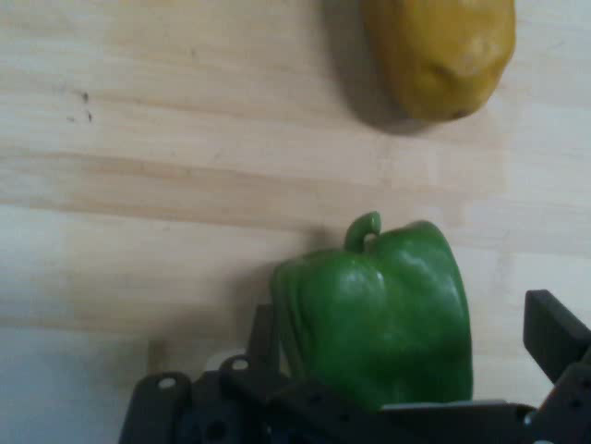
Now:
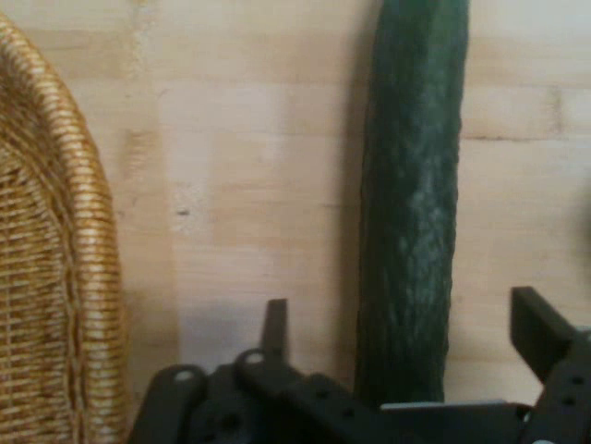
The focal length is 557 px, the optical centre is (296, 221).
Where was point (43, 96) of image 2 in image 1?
out of view
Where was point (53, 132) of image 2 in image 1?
out of view
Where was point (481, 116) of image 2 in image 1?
out of view
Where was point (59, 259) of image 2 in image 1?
out of view
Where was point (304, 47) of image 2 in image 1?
out of view
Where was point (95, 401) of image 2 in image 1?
out of view
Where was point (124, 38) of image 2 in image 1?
out of view
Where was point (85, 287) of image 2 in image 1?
out of view
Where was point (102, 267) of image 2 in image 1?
out of view
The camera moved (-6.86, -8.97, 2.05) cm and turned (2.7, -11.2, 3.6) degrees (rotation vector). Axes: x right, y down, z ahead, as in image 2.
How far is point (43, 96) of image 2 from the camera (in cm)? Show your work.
In image 1: out of view, so can't triangulate
Estimated depth ~ 18.0 cm
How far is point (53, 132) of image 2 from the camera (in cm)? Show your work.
In image 1: out of view, so can't triangulate
Estimated depth ~ 17.9 cm
